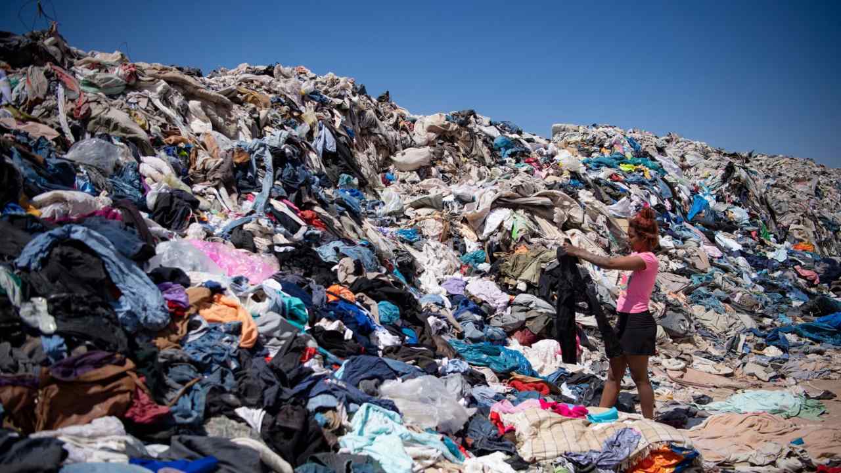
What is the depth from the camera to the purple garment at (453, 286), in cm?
680.5
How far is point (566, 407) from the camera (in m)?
3.773
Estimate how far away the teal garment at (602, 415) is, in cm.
356.4
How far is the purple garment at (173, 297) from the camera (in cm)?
347.3
